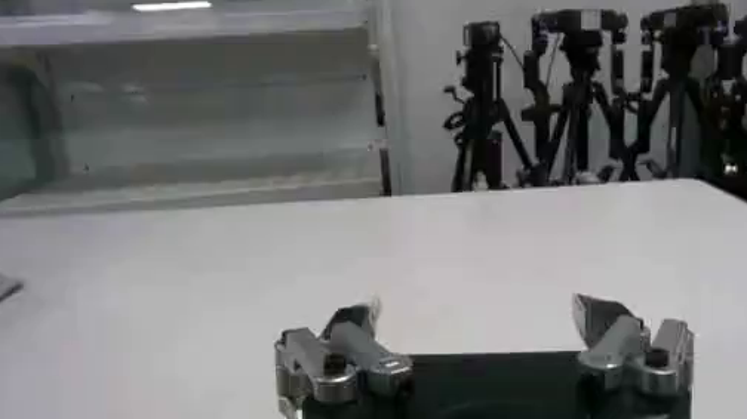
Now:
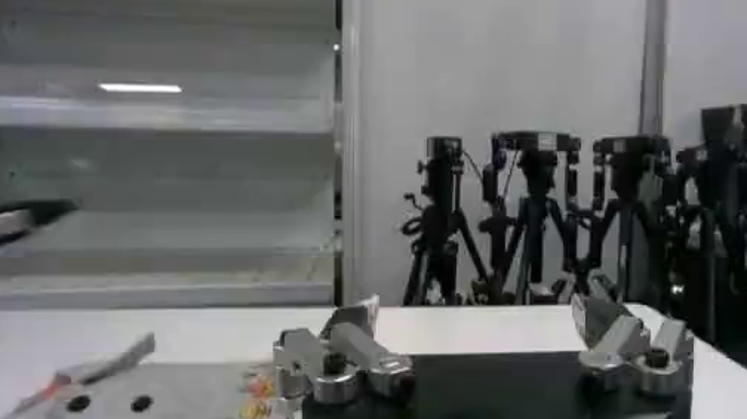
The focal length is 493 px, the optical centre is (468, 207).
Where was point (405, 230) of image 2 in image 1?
[447, 125]
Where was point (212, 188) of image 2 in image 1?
[255, 96]
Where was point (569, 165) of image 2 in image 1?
[615, 44]
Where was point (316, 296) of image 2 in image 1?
[366, 191]
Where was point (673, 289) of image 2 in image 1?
[726, 168]
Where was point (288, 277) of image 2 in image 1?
[338, 177]
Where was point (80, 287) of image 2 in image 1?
[151, 197]
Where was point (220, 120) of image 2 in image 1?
[252, 22]
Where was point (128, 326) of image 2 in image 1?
[198, 224]
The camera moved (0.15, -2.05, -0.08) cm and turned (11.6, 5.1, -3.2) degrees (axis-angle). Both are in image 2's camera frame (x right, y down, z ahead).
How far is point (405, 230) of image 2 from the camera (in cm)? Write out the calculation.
Same point in image 1: (447, 125)
Lens distortion: small
Without the rotation = (447, 125) rotated by (-11.6, -5.1, 3.2) degrees = (405, 223)
Parallax in y = 223 - 230 = -7 px, too small to triangulate
Estimated depth ≈ 138.8 cm
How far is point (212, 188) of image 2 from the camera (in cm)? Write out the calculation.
Same point in image 1: (255, 96)
Lens distortion: small
Without the rotation = (255, 96) rotated by (-11.6, -5.1, 3.2) degrees = (211, 182)
Parallax in y = 182 - 188 = -6 px, too small to triangulate
Estimated depth ≈ 135.7 cm
